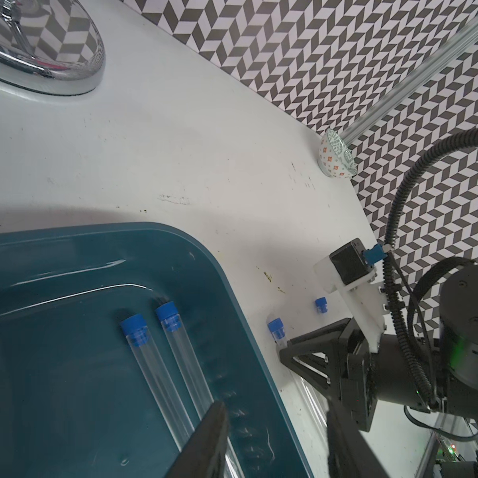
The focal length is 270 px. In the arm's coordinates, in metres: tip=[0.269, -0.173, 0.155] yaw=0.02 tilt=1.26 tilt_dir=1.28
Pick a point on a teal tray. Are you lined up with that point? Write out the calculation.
Teal tray: pixel (3, 385)
Where the gripper would land, going straight down: (116, 437)
Offset right in the picture ≈ -0.069 m
Offset up in the picture ≈ 0.018 m
Picture right, in the arm's axes = (cos(yaw), sin(yaw)) = (cos(0.02), sin(0.02)) = (1.000, 0.020)
Picture up, in the arm's axes = (-sin(yaw), cos(yaw)) = (-0.020, 1.000)
Move = offset right * picture right + offset up * picture up = -0.069 * (1.000, 0.020) + 0.018 * (-0.020, 1.000) = (-0.069, 0.017) m
Goal = tip + move = (0.269, -0.173) + (-0.069, 0.017) = (0.200, -0.156) m
Distance to move = sqrt((-0.069)^2 + 0.017^2) = 0.071 m
Lined up (within 0.02 m)? 0.071 >= 0.02, so no
